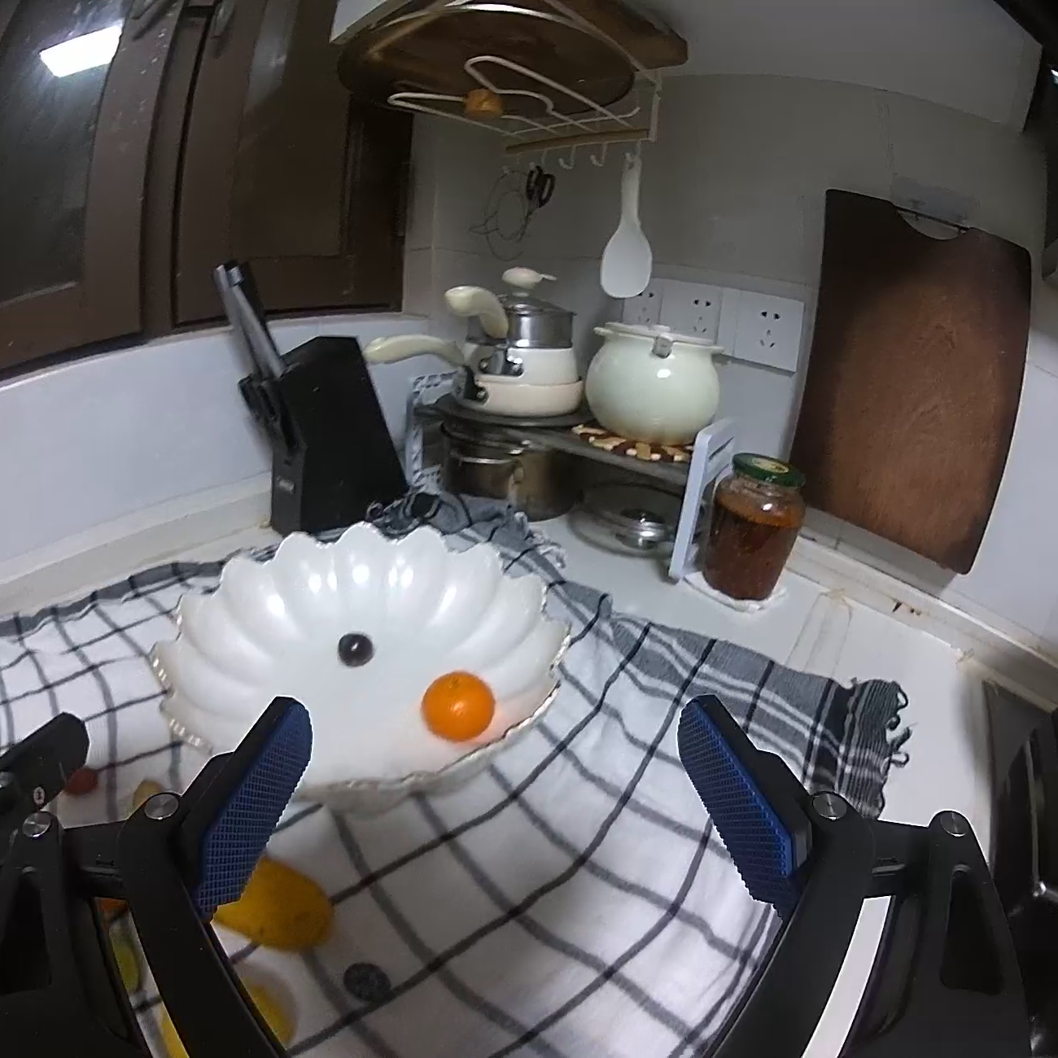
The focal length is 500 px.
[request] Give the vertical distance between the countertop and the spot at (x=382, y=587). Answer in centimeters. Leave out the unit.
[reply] 3
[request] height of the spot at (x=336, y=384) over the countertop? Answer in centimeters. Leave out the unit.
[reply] 18
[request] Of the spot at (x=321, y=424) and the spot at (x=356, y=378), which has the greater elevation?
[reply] spot at (x=356, y=378)
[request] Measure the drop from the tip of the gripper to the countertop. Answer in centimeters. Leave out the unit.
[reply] 17
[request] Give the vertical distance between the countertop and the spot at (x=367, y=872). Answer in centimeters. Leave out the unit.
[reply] 0
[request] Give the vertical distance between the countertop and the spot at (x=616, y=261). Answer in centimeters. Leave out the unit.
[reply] 34
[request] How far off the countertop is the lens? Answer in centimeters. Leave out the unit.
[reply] 26
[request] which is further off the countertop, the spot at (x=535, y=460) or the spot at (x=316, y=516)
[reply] spot at (x=535, y=460)
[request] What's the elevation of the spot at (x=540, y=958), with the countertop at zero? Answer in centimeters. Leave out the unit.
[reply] 0
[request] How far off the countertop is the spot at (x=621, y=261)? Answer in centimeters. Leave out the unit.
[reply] 34
